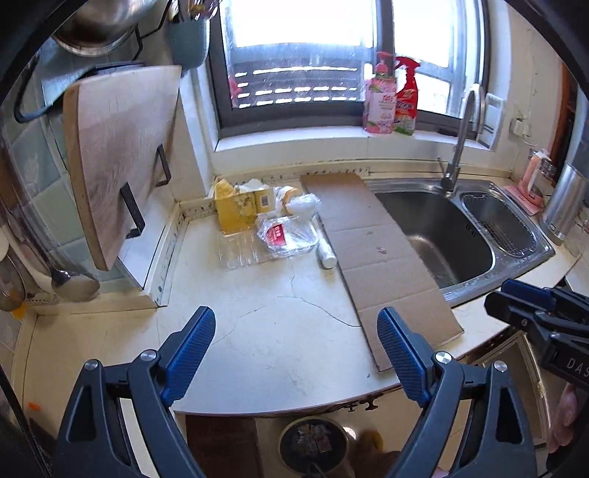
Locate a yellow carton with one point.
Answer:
[232,209]

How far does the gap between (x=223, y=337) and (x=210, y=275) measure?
0.427ft

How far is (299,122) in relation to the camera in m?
0.623

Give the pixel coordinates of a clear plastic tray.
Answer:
(243, 249)

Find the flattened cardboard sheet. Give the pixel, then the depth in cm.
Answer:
[371, 254], 40.2 cm

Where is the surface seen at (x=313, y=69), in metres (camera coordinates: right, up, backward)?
(0.066, 0.567, -0.548)

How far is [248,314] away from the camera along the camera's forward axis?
34.1 centimetres

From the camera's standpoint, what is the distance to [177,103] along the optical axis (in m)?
0.342

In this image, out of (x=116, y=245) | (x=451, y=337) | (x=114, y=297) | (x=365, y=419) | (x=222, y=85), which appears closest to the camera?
(x=116, y=245)

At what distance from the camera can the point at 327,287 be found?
0.369 meters

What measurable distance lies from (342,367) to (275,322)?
12.1cm

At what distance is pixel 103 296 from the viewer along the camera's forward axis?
31.5 centimetres

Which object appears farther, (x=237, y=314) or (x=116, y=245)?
(x=237, y=314)

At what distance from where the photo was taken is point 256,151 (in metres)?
0.563

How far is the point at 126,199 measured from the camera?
232 millimetres

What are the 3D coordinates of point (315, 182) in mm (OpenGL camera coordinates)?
(60, 181, -590)

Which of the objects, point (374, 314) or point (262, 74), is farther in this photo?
point (262, 74)

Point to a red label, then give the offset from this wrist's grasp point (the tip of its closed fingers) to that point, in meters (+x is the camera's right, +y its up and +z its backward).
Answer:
(277, 235), offset (-0.027, 0.061, -0.288)

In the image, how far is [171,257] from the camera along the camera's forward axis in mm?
432

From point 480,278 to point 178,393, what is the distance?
1.748 ft

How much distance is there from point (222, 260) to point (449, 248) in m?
0.661
